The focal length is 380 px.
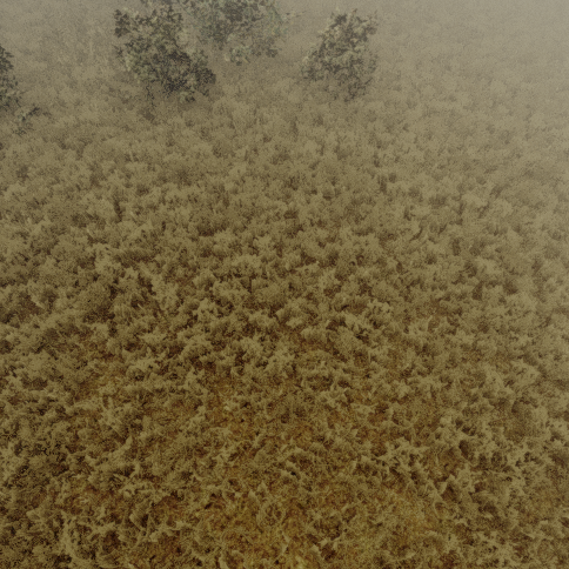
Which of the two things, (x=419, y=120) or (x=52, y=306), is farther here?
(x=419, y=120)

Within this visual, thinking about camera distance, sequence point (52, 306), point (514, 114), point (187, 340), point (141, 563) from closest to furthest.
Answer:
1. point (141, 563)
2. point (187, 340)
3. point (52, 306)
4. point (514, 114)

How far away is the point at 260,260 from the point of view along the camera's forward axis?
8838 millimetres

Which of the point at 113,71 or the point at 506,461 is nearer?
the point at 506,461

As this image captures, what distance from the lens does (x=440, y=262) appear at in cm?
891

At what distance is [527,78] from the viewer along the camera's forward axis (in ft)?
49.9

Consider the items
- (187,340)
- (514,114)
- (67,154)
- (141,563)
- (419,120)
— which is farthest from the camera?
(514,114)

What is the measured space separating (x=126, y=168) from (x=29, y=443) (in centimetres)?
763

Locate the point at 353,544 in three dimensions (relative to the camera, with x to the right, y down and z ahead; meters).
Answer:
(1.08, 4.10, 5.60)

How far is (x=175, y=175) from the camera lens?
36.2 ft

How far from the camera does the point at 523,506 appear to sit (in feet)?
19.1

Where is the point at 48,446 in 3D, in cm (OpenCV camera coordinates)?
(-380, 263, 608)

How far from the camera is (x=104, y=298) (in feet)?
27.0

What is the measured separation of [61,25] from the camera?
1566 centimetres

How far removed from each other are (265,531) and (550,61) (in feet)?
66.5

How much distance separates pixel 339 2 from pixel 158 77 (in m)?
10.9

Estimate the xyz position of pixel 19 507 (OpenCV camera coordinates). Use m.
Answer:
(-4.15, 3.51, 5.85)

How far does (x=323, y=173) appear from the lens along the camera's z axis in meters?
10.8

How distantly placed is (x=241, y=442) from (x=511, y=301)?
658 centimetres

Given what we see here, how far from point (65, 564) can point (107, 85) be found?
1409cm

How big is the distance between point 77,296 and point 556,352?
33.0 feet

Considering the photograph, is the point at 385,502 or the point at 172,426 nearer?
the point at 385,502

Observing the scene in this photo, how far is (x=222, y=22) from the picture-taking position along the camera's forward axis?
13.3m
